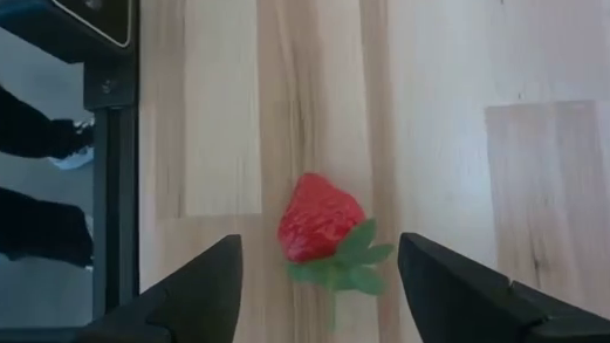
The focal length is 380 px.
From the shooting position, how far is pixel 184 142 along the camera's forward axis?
0.527 ft

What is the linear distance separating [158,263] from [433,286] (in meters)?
0.114

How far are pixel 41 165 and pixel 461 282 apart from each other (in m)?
1.301

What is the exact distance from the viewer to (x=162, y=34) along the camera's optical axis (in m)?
0.168

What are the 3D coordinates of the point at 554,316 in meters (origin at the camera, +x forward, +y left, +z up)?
(0.061, -0.040, -0.023)

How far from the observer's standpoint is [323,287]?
0.477ft

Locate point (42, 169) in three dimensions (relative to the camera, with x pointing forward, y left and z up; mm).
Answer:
(1086, 780, 7)

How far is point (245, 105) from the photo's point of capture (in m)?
0.160

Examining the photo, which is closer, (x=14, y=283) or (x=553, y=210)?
(x=553, y=210)

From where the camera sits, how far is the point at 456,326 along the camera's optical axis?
7.7cm

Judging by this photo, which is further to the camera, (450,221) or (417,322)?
(450,221)

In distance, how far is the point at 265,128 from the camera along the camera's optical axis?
15.7 centimetres

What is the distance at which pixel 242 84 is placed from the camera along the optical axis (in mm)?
161

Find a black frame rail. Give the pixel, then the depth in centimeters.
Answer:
(111, 180), 16.1 centimeters

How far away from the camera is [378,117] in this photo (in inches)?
6.00

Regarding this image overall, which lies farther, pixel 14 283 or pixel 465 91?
pixel 14 283

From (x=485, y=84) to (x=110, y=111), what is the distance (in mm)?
156

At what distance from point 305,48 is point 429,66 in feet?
0.164
